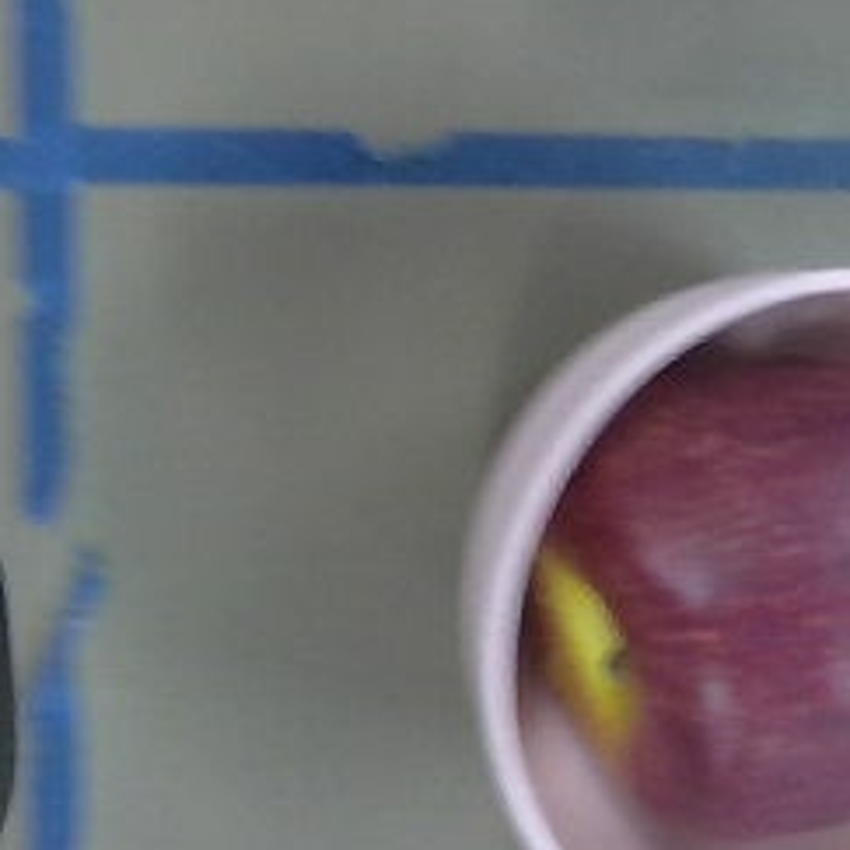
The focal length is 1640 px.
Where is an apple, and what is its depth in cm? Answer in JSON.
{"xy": [774, 540], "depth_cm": 25.1}
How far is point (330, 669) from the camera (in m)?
0.301
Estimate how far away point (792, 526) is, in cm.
25.2
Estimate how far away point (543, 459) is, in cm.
24.8
